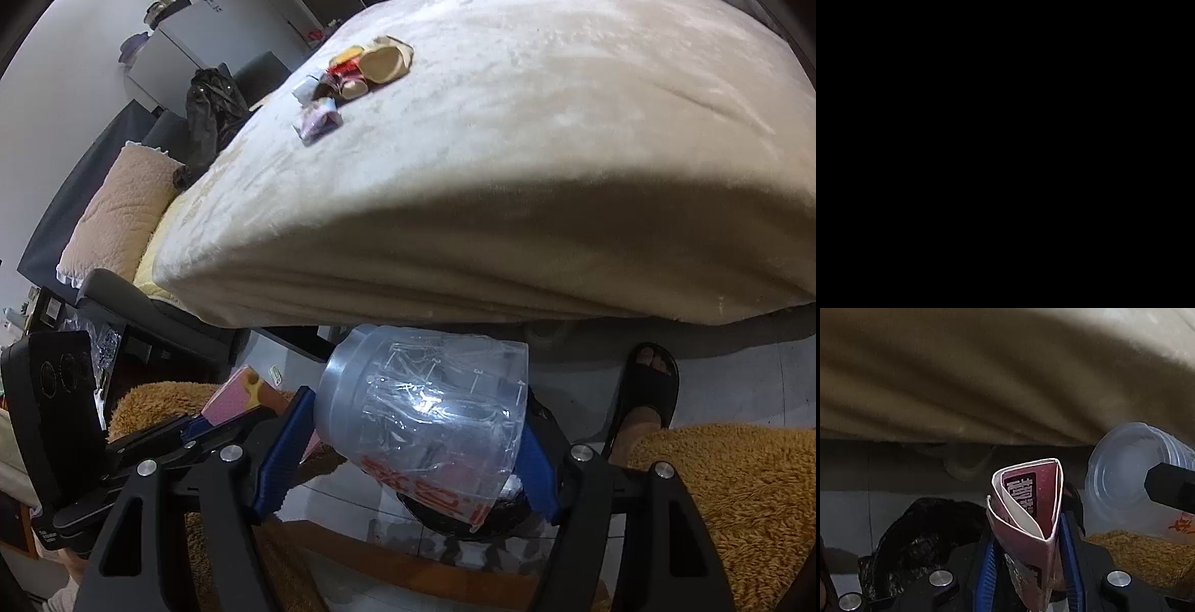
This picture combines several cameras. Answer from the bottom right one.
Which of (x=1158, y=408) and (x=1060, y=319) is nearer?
(x=1060, y=319)

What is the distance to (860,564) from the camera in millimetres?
364

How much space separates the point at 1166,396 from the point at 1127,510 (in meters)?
0.207

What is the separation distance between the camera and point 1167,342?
239 mm

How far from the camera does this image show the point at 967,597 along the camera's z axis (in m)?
0.076

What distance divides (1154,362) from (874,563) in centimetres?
39.9

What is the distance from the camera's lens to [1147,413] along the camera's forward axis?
322 millimetres

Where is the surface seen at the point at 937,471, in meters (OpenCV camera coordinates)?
(-0.144, 0.025, 0.618)

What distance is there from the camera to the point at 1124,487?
15.0cm

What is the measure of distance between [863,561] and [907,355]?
306 millimetres

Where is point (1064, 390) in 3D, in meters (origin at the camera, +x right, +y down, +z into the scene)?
(0.050, -0.061, 0.255)

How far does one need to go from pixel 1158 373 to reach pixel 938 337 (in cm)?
20.2

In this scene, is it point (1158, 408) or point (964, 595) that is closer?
point (964, 595)

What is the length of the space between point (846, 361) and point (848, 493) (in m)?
0.420

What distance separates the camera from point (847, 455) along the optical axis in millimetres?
548

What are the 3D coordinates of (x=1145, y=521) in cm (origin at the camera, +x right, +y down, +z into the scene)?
(7.2, 3.3, 14.6)

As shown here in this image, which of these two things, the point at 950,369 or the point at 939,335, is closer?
the point at 939,335

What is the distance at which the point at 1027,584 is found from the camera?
112 millimetres

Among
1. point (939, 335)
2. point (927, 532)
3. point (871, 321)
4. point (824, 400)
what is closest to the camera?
point (871, 321)

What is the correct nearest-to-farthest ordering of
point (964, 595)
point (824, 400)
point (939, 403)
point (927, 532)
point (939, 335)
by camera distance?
1. point (964, 595)
2. point (939, 335)
3. point (824, 400)
4. point (939, 403)
5. point (927, 532)

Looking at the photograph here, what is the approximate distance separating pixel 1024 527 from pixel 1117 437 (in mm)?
89

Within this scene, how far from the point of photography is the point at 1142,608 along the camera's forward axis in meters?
0.063

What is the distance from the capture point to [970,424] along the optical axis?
0.947 feet
